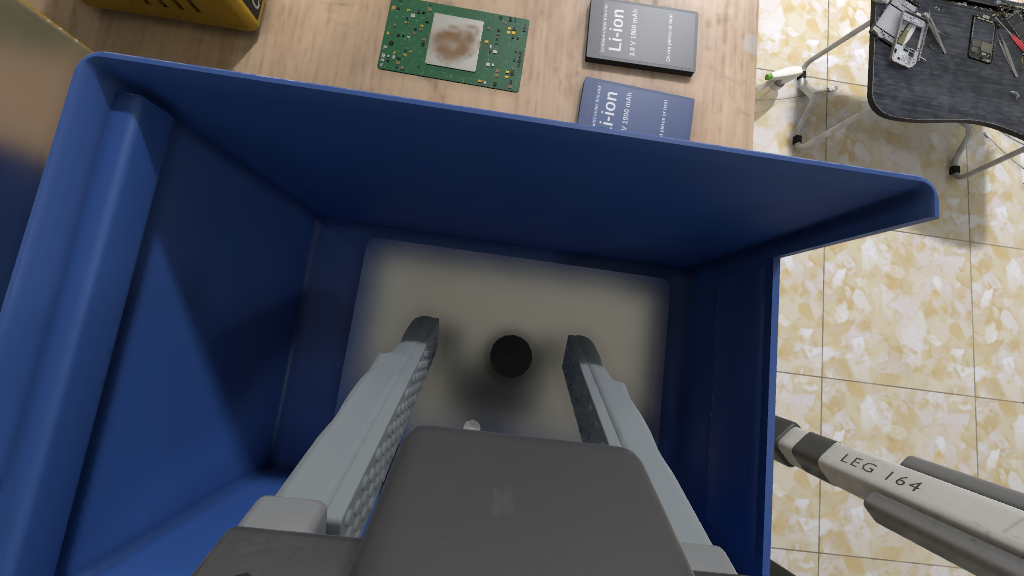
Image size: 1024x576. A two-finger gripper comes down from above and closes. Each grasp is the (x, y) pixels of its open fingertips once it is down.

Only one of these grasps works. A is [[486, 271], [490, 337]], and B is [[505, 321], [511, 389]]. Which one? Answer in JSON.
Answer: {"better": "B", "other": "finger_hits_object"}

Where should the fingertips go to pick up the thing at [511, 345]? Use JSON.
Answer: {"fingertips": [[488, 390], [529, 321]]}

